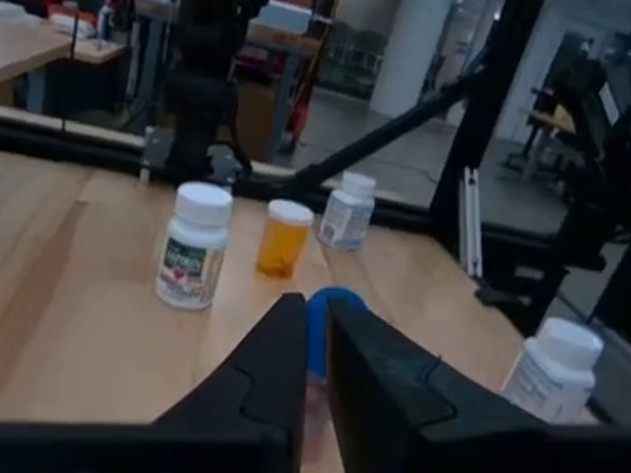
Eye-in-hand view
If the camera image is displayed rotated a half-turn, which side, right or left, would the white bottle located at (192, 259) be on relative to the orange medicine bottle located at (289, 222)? Right.
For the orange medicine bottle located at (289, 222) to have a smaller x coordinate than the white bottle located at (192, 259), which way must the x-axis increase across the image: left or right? Left.
